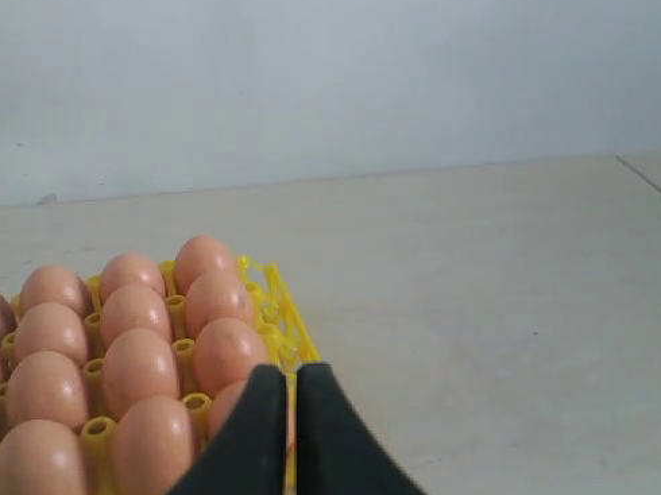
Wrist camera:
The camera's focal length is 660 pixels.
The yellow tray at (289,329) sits 44cm from the camera.
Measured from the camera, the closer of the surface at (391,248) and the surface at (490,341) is the surface at (490,341).
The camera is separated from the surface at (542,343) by 45cm.
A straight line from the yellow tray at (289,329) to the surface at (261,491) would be 36cm long.
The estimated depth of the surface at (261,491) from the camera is 8cm.
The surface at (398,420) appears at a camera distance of 40cm.
